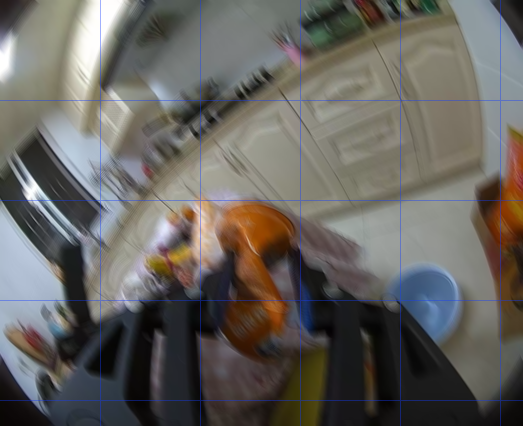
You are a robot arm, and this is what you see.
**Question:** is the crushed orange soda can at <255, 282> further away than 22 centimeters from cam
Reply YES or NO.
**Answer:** NO

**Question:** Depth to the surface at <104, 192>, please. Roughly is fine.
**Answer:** 152 centimeters

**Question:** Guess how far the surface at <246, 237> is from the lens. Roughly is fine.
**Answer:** 11 centimeters

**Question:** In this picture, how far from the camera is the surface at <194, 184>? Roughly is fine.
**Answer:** 119 centimeters

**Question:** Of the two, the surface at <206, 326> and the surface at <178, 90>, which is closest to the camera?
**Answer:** the surface at <206, 326>

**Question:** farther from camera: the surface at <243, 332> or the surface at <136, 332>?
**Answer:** the surface at <243, 332>

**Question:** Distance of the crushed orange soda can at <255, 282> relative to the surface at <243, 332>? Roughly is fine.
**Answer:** 3 centimeters

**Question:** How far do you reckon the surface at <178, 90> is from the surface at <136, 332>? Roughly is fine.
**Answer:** 168 centimeters

